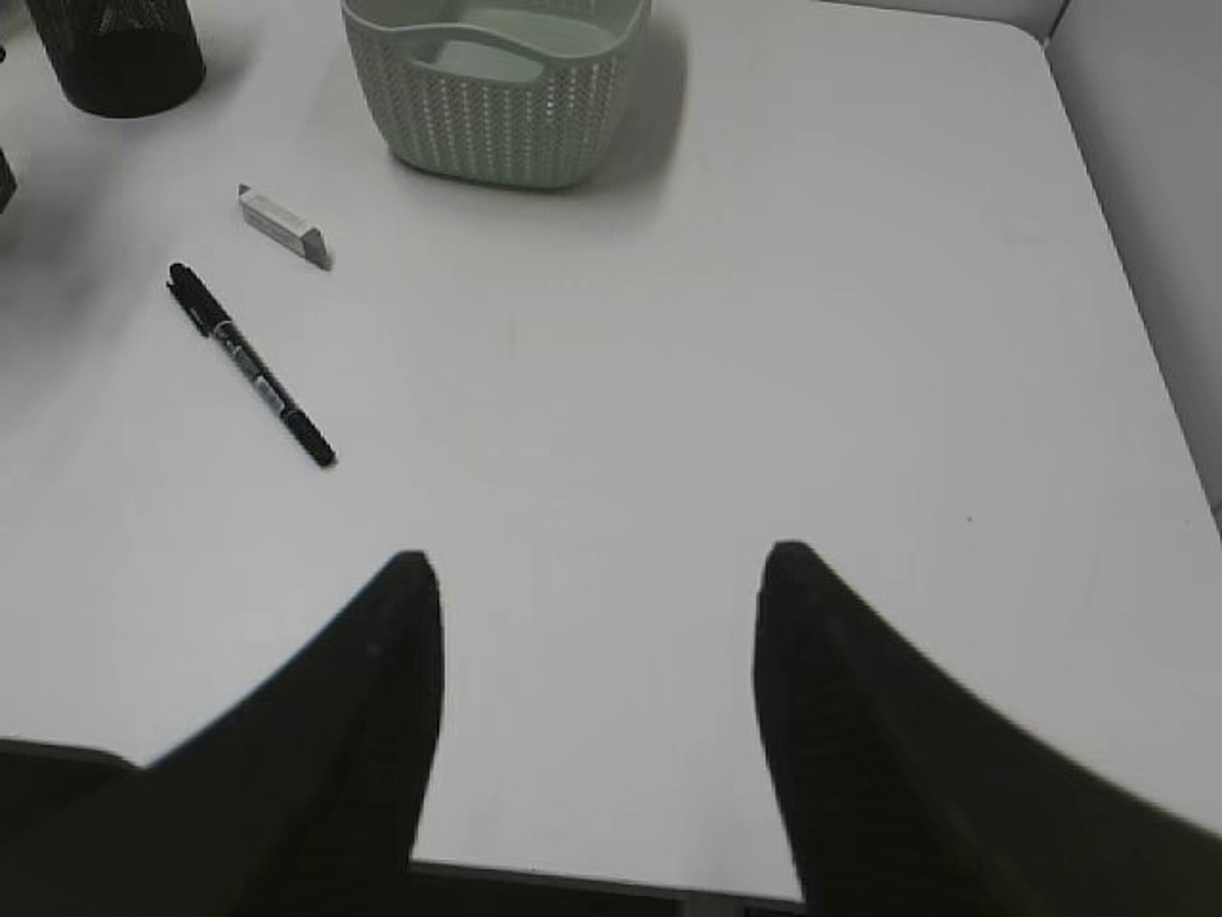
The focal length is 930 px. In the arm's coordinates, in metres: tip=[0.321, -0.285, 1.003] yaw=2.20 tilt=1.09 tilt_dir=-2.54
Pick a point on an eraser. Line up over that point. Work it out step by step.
Eraser: at (283, 224)
Going straight down, the gripper lands: below the image
Gap right in the image ≈ -0.140 m
Gap up in the image ≈ 0.309 m
Image right, in the arm's axes = (cos(yaw), sin(yaw)) = (cos(2.20), sin(2.20)) = (-0.589, 0.808)
Image up, in the arm's axes = (-sin(yaw), cos(yaw)) = (-0.808, -0.589)
Move = gap right * image right + gap up * image up = -0.140 * (-0.589, 0.808) + 0.309 * (-0.808, -0.589) = (-0.167, -0.295) m
New position = tip + move = (0.321, -0.285) + (-0.167, -0.295) = (0.154, -0.580) m
Distance to move = sqrt((-0.167)^2 + (-0.295)^2) = 0.339 m
Lined up before moving (within 0.02 m)? 0.339 >= 0.02, so no
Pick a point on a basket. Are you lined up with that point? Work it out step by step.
Basket: at (499, 86)
Going straight down, the gripper lands: below the image
Gap right in the image ≈ -0.036 m
Gap up in the image ≈ 0.349 m
Image right, in the arm's axes = (cos(yaw), sin(yaw)) = (cos(2.20), sin(2.20)) = (-0.589, 0.808)
Image up, in the arm's axes = (-sin(yaw), cos(yaw)) = (-0.808, -0.589)
Move = gap right * image right + gap up * image up = -0.036 * (-0.589, 0.808) + 0.349 * (-0.808, -0.589) = (-0.261, -0.235) m
New position = tip + move = (0.321, -0.285) + (-0.261, -0.235) = (0.060, -0.520) m
Distance to move = sqrt((-0.261)^2 + (-0.235)^2) = 0.351 m
Lined up (within 0.02 m)? 0.351 >= 0.02, so no
